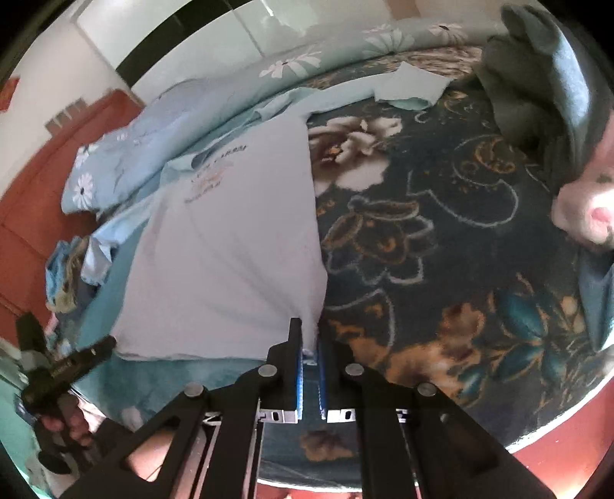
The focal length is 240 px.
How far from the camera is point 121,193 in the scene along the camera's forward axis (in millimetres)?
664

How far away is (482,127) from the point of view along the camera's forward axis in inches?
6.21

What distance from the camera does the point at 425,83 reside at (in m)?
0.215

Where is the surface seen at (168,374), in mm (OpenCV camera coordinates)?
(-133, 104, 182)

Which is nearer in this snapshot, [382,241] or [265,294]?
[382,241]

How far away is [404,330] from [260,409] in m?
0.089

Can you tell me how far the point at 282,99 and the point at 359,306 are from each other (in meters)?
0.419

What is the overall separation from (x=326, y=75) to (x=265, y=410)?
617 millimetres

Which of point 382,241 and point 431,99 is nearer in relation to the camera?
point 382,241

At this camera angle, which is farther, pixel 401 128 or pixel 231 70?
pixel 231 70

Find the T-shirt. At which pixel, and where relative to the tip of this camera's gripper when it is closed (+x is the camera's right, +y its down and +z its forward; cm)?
(230,246), offset (-7.4, -5.5, 9.1)

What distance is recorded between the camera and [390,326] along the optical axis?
0.126 metres

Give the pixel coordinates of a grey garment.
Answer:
(545, 69)

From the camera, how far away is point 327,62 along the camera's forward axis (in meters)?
0.420

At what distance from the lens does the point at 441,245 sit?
0.132 metres

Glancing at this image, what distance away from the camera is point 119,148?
27.77 inches

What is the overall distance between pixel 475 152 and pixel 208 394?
0.245m

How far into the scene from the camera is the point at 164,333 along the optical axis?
20.3cm

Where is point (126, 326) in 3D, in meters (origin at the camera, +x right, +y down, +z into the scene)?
(-0.237, 0.081, 0.237)
